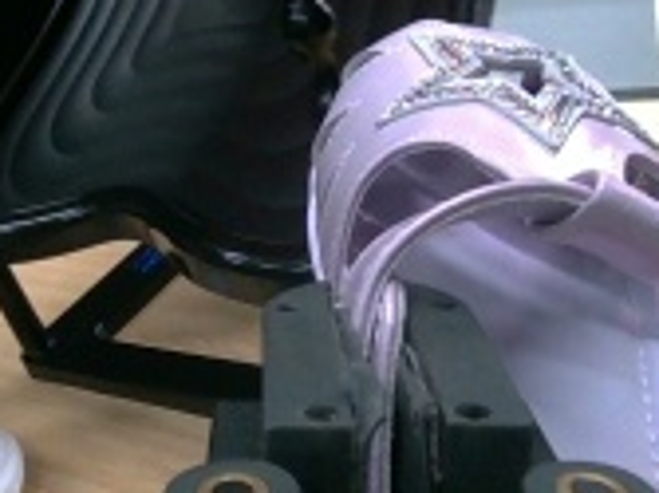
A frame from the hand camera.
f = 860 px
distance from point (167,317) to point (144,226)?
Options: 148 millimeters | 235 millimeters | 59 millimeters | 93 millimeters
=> 148 millimeters
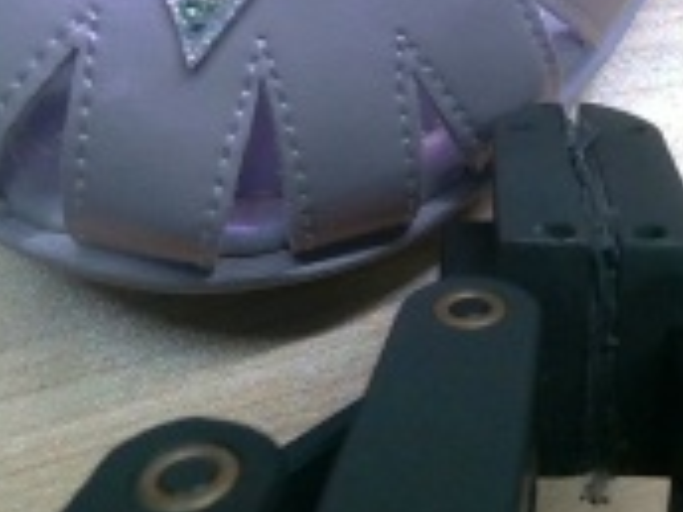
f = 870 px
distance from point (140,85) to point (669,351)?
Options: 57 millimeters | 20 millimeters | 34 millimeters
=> 57 millimeters
